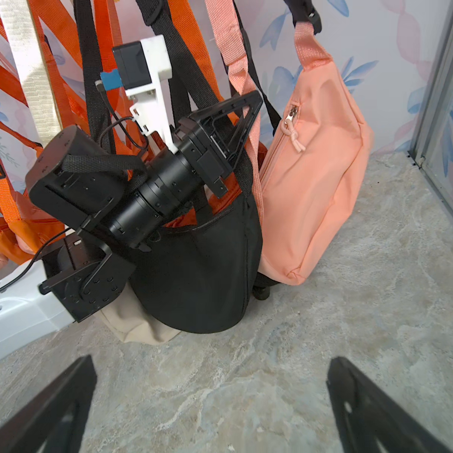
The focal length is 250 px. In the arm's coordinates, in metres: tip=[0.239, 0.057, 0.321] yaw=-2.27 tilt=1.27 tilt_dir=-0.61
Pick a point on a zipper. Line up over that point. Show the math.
Zipper: at (285, 133)
Spot straight below the gripper: below the picture
Gap right in the picture ≈ 0.074 m
Gap up in the picture ≈ 0.295 m
Picture right, in the arm's axes = (cos(yaw), sin(yaw)) = (cos(-2.27), sin(-2.27)) = (-0.644, -0.765)
Picture up, in the arm's axes = (-sin(yaw), cos(yaw)) = (0.765, -0.644)
Move = gap right × picture right + gap up × picture up = 0.074 × (-0.644, -0.765) + 0.295 × (0.765, -0.644) = (0.178, -0.247) m
Goal = tip + move = (0.239, 0.057) + (0.178, -0.247) = (0.417, -0.190) m
Length of the move = √(0.178² + (-0.247)²) = 0.304 m
Already lined up (within 0.02 m)? 0.304 ≥ 0.02, so no
